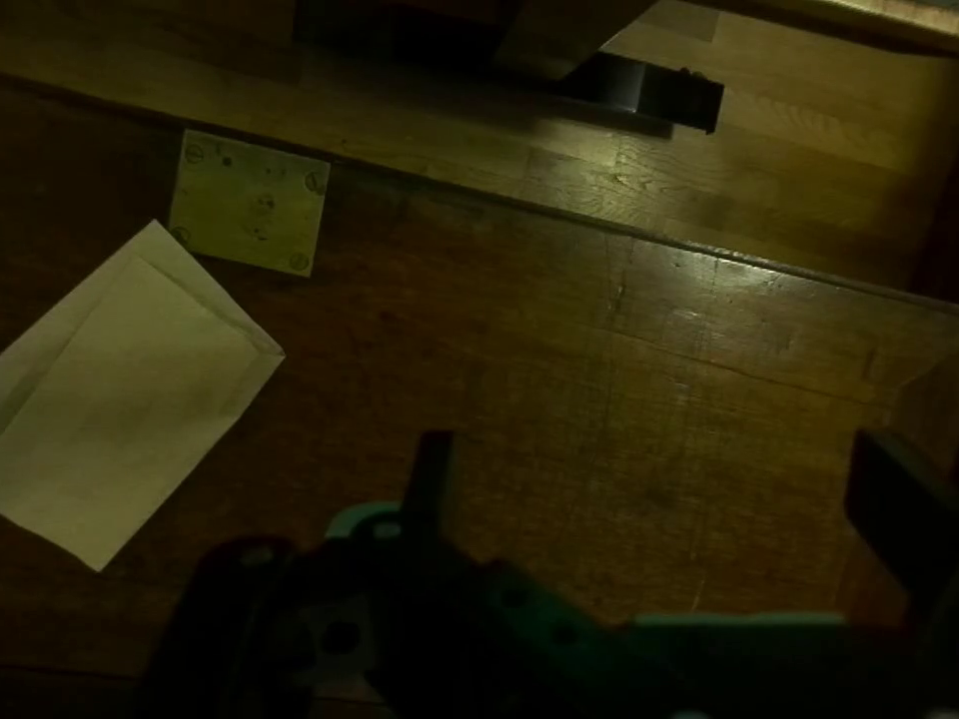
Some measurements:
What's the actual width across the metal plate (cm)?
8.1
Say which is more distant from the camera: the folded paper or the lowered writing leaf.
lowered writing leaf
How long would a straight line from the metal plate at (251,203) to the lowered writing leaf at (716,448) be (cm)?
33.1
